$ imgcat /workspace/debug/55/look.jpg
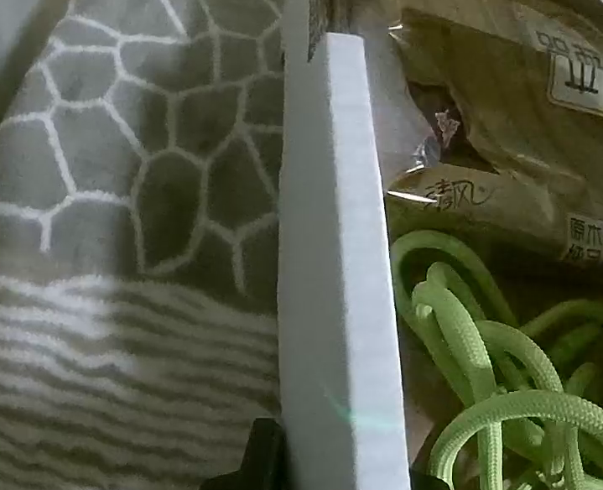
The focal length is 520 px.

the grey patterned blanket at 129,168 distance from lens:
15.1 cm
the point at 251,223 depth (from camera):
15.2 cm
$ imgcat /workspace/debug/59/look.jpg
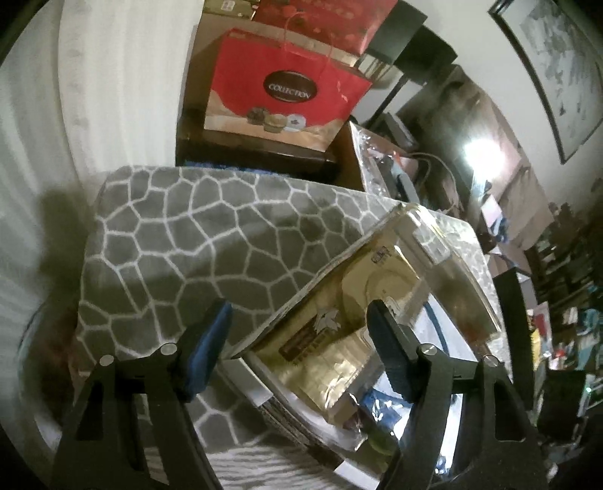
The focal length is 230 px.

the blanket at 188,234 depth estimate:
16.3 cm
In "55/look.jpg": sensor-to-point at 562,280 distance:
13.7 cm
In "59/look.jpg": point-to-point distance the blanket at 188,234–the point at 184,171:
6.5 cm
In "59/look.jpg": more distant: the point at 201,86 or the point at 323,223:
the point at 201,86
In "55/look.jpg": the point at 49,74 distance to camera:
16.0 cm
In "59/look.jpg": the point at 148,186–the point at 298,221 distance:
13.8 cm
